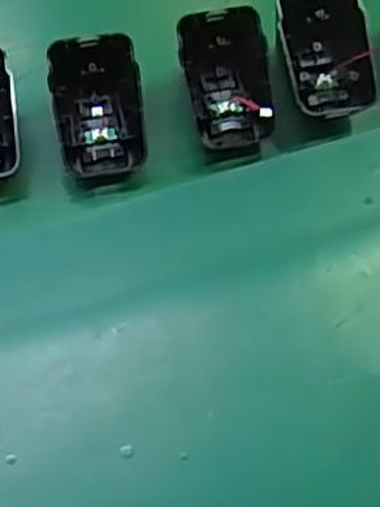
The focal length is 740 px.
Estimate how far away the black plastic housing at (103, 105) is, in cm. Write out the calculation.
Edges: (88, 37), (105, 176)
Actual size: about 7.1 cm
Size in the image = sqrt((105 - 88)^2 + (176 - 37)^2) = 140 px
Depth = focal length * actual size / size in the image = 740 * 7.1 / 140 = 37.5 cm
